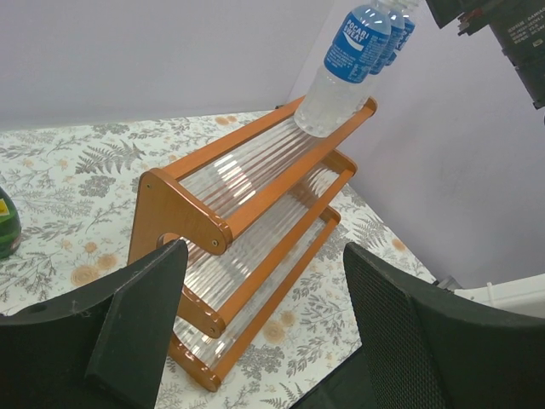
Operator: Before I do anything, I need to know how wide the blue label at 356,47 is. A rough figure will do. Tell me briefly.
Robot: Probably around 0.06 m.
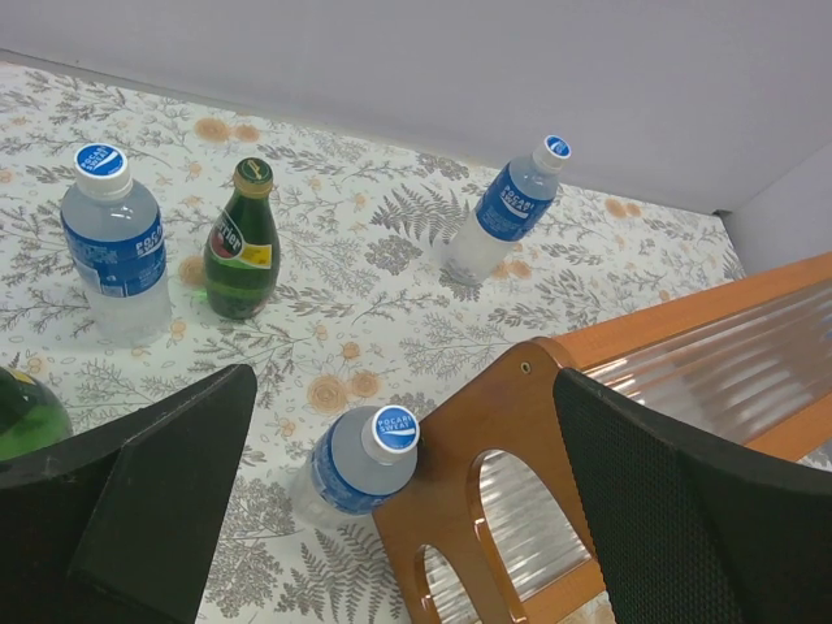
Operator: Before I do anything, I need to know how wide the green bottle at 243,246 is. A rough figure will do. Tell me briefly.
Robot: Probably around 0.06 m.
